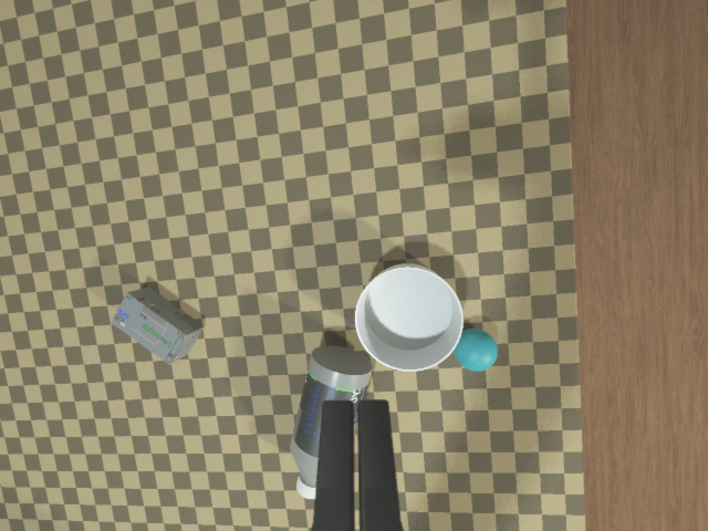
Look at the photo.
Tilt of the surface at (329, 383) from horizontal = 8 degrees
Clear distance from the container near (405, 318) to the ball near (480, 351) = 0.7 centimetres
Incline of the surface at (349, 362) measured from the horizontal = 90 degrees
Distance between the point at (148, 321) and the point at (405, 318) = 26.8 centimetres
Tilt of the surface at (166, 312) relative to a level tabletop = 89 degrees
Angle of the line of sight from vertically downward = 11 degrees
